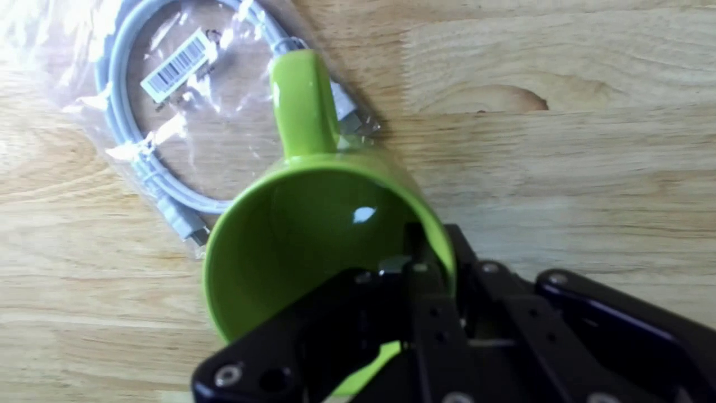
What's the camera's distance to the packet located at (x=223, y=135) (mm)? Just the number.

259

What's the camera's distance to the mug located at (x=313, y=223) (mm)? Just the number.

218

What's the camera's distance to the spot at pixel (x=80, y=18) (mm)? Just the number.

252

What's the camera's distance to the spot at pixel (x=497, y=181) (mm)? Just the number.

251

